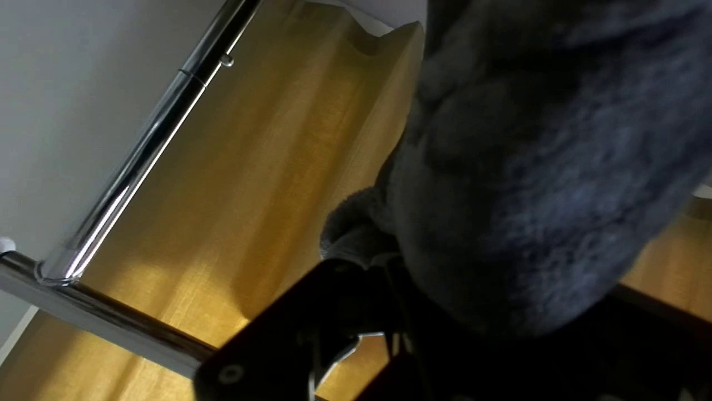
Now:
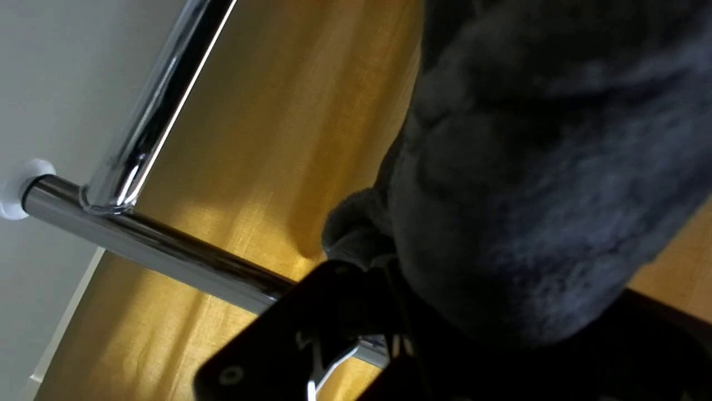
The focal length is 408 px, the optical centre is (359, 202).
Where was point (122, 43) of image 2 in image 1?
[86, 106]
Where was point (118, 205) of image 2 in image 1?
[66, 277]
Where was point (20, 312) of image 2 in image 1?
out of view
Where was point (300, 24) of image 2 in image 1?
[258, 100]
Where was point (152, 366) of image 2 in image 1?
out of view
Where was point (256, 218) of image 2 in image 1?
[200, 278]
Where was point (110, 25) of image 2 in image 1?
[77, 90]
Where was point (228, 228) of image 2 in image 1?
[171, 288]
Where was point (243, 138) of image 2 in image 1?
[195, 201]
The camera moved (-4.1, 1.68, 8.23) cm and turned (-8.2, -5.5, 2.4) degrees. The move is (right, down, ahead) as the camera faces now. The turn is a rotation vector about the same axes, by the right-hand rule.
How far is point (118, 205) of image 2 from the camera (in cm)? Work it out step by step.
In image 1: (66, 277)
Lens distortion: small
With the camera's turn undone = (66, 277) rotated by (8.2, 5.5, -2.4) degrees = (128, 226)
Shift in y = 226 − 205 = 21 px
Pixels from centre = 226 − 202 = 24 px
Depth = (focal length × move down − pixels from centre × move ahead) ÷ shift = (408 × 1.68 − 24 × 8.23) ÷ 21 = (685.44 − 197.52) ÷ 21 = 487.92 ÷ 21 = 23.2 cm
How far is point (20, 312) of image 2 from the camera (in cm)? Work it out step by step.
In image 1: out of view, so can't triangulate
Depth by eye ≈ 101.9 cm
